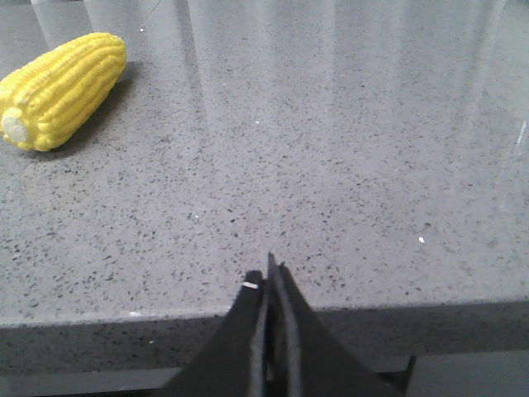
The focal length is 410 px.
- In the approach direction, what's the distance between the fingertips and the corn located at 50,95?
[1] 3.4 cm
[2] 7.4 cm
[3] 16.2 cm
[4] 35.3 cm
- 3
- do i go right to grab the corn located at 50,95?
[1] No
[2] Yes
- 1
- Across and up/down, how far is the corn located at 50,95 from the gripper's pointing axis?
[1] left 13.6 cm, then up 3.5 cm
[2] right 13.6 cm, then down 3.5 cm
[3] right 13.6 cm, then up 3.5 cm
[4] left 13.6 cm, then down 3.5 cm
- 1
